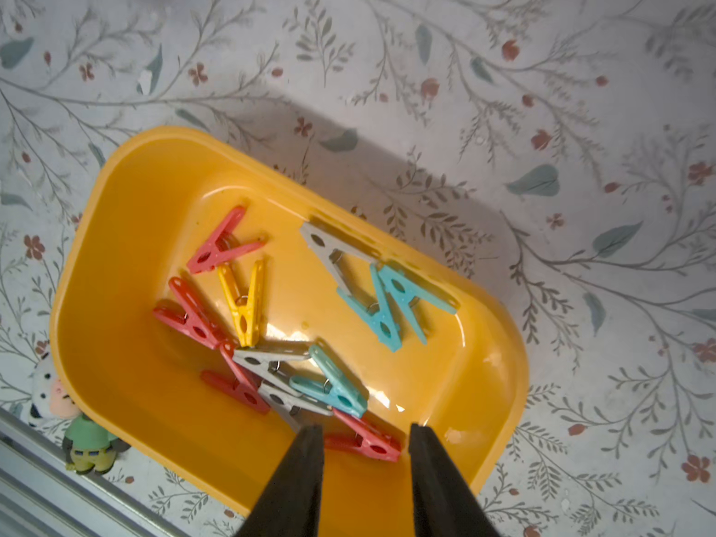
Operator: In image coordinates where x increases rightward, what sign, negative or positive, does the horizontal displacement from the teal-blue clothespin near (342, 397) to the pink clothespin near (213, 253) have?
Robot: negative
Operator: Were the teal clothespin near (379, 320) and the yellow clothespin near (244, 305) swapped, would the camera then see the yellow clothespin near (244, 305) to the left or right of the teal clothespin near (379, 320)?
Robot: right
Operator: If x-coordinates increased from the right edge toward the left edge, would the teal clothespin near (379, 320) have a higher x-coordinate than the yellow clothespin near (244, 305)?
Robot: no
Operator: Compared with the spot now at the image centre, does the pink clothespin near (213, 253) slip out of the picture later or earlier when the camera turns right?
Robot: earlier
